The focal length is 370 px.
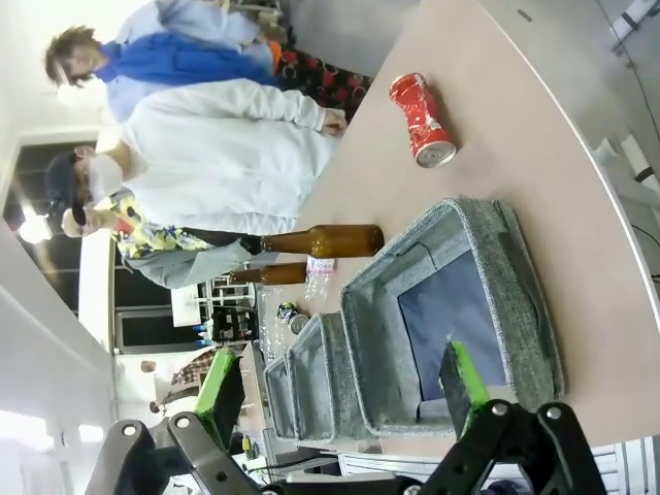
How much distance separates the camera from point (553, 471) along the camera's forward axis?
0.07 metres

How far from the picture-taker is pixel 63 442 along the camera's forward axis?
2383mm

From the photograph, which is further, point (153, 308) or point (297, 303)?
point (153, 308)

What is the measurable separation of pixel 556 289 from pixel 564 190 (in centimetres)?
9.3

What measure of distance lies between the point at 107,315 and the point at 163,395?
135.8 cm

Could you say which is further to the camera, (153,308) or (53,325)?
(153,308)

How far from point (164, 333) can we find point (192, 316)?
0.67 metres

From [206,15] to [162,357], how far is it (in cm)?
467.9

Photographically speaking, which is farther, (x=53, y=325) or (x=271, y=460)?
(x=53, y=325)

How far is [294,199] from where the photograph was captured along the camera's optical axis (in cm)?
102.5

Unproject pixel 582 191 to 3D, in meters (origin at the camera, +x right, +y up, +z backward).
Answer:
(0.224, 0.057, -0.279)

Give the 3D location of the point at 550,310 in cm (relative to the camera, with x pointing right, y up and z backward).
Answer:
(21.1, -5.4, -31.5)

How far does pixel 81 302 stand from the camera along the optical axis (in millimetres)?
4330

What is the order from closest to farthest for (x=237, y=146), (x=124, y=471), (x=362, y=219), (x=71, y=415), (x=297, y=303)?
(x=124, y=471), (x=362, y=219), (x=237, y=146), (x=297, y=303), (x=71, y=415)

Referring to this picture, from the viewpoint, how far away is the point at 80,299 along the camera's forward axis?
4338mm

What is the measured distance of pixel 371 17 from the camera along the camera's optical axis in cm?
133.4

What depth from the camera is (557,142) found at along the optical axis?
29.8 cm

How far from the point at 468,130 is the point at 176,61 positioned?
0.98m

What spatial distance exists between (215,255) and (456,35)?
4.350 feet

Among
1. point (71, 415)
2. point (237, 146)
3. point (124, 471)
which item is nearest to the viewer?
point (124, 471)

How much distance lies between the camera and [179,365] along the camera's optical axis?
466.6 cm

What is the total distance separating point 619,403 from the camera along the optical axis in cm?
23.7

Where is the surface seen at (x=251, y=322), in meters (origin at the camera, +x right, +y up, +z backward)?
(-0.991, -0.839, -4.546)
